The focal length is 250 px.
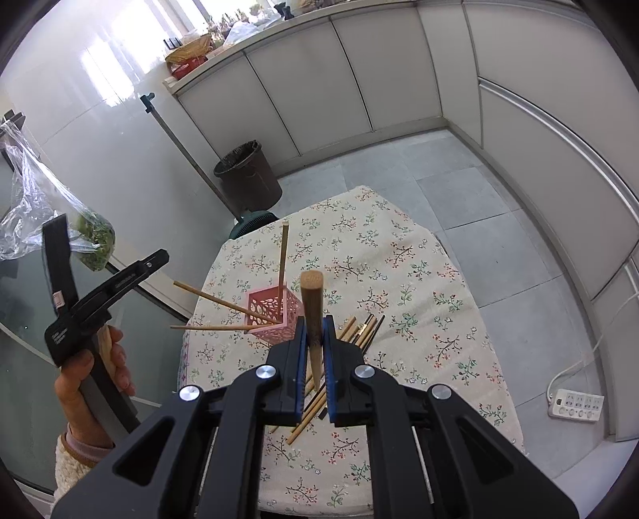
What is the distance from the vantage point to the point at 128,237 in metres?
0.58

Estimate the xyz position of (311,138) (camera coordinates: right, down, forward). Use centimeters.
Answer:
(-1.8, -64.1, 114.4)

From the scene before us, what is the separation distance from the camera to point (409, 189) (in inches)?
36.14

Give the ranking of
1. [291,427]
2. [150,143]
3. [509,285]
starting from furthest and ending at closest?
1. [150,143]
2. [509,285]
3. [291,427]

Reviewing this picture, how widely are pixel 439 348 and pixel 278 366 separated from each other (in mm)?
328

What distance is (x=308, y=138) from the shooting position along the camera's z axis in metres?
1.14

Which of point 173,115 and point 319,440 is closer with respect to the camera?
point 319,440

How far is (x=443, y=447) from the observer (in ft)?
0.15

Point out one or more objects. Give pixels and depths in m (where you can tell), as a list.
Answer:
- matt floral cloth (399, 280): 0.424 m
- smooth wooden chopstick (312, 304)
- pink perforated plastic holder (266, 310): 0.423 m

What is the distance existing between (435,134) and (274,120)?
0.84 metres

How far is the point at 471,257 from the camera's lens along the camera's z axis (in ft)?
2.14

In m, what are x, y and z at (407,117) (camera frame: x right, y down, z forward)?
(0.472, -0.753, 1.038)

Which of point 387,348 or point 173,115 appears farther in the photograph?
point 173,115

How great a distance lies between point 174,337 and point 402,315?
0.57m

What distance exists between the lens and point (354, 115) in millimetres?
1042

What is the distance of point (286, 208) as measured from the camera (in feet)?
3.76

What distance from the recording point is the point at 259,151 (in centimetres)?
101.3

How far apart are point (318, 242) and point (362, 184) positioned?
61.6 centimetres
